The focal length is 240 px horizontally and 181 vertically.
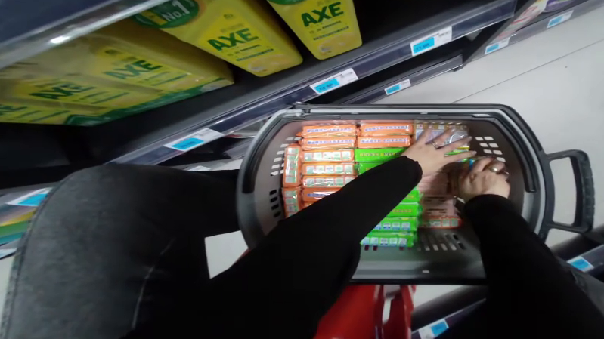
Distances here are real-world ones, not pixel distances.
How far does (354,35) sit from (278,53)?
110 mm

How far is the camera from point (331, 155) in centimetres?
48.8

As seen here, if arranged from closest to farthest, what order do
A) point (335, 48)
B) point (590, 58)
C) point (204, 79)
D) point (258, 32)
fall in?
1. point (258, 32)
2. point (335, 48)
3. point (204, 79)
4. point (590, 58)

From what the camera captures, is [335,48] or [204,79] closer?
[335,48]

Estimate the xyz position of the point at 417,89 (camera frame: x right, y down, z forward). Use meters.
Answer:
(0.354, -0.330, 0.672)

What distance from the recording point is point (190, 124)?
0.467 metres

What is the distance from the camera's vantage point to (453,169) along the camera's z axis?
1.572 ft

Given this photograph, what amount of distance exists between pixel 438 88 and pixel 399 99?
5.61 inches

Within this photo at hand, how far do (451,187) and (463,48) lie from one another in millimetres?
491

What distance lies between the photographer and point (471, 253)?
16.46 inches

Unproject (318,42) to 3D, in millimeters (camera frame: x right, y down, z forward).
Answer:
(15, -218, 294)

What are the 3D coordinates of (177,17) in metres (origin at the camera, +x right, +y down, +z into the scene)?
(-0.106, -0.171, 0.219)

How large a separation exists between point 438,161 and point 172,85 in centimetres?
43.1

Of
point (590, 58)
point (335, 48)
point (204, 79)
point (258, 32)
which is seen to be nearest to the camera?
point (258, 32)

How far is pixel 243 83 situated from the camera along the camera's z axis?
0.417m

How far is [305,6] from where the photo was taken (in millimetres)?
214

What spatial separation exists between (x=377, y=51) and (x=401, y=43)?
42mm

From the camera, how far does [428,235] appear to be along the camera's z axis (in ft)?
1.643

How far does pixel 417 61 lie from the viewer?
1.770ft

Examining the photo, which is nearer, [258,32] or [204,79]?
[258,32]

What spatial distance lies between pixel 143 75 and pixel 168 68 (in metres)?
0.030

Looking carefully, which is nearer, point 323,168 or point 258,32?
point 258,32

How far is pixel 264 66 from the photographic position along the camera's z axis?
1.161 ft
